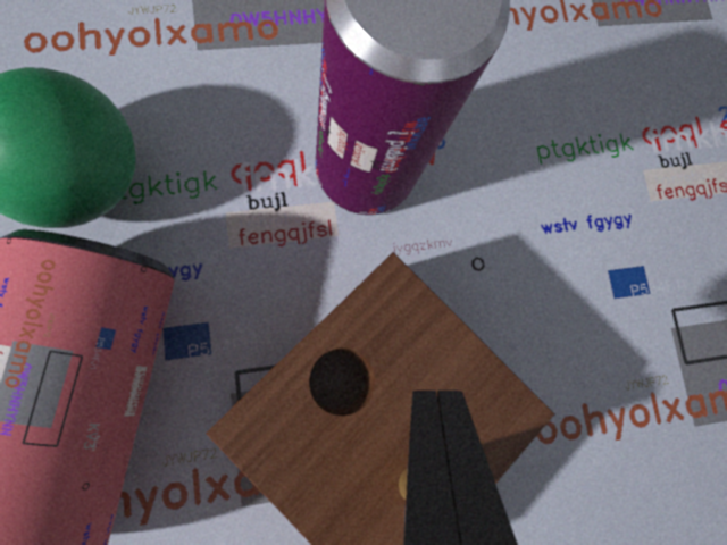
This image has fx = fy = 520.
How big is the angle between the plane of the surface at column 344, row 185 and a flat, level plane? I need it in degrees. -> Roughly 90°.
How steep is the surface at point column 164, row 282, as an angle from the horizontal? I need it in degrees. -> Roughly 79°.
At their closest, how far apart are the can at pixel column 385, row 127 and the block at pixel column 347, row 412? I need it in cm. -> Roughly 3 centimeters.
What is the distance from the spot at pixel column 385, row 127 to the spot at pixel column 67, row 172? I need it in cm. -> Roughly 13 centimeters.
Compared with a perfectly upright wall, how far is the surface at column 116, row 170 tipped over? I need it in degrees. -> Roughly 13°.
